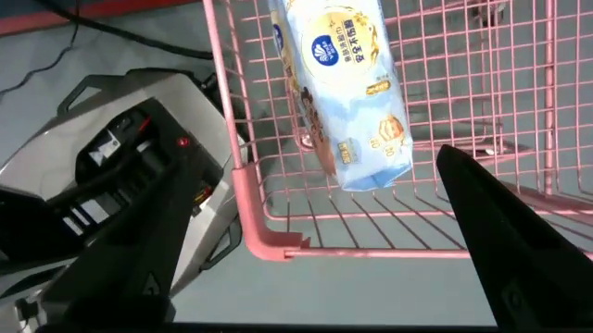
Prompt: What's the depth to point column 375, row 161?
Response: Close to 24.9 cm.

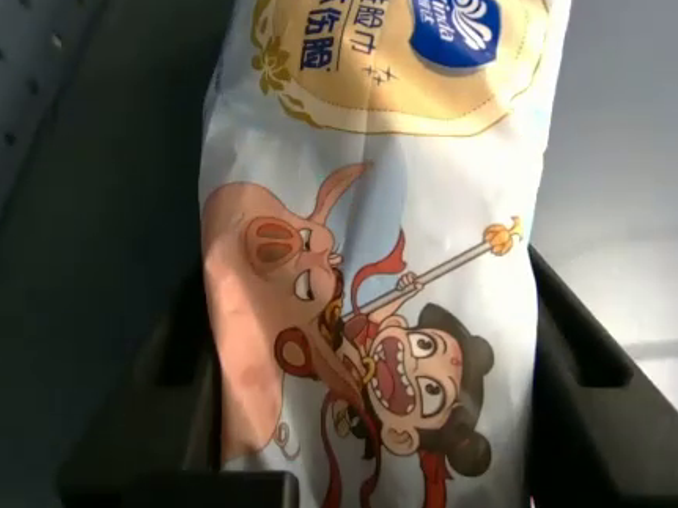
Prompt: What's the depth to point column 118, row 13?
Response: Close to 22.8 cm.

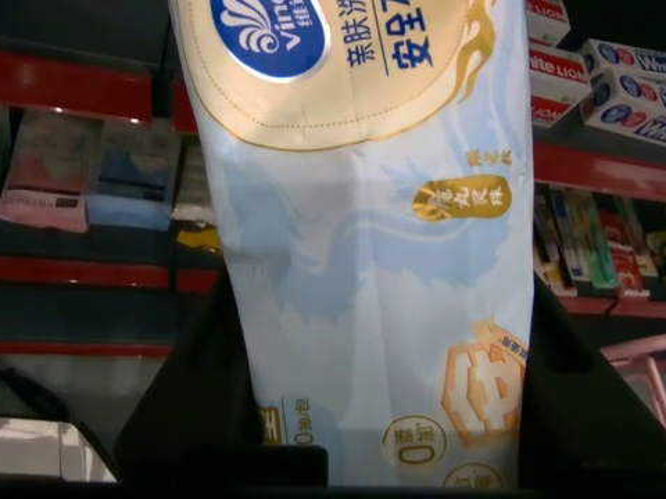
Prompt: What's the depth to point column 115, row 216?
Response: Close to 68.0 cm.

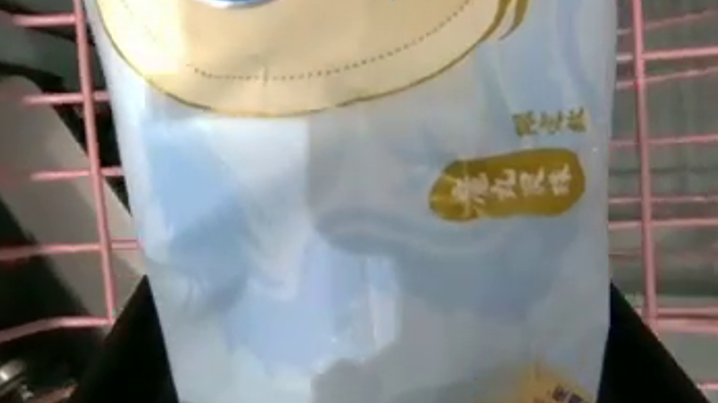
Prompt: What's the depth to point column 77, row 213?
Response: Close to 58.6 cm.

